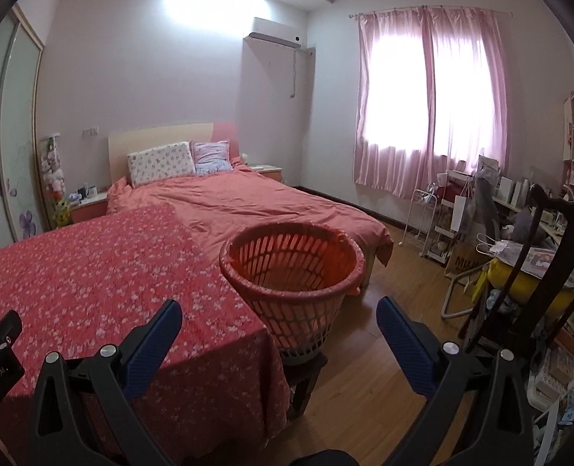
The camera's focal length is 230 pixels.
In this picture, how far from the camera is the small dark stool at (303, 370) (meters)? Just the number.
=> 0.48
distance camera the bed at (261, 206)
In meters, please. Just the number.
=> 1.41
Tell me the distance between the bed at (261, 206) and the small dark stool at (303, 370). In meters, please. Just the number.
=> 1.06
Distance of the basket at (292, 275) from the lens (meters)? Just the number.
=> 0.60
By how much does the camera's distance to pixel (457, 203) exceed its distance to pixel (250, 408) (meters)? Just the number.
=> 1.17
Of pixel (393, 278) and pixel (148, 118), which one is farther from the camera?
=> pixel (148, 118)
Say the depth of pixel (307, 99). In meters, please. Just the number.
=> 2.96
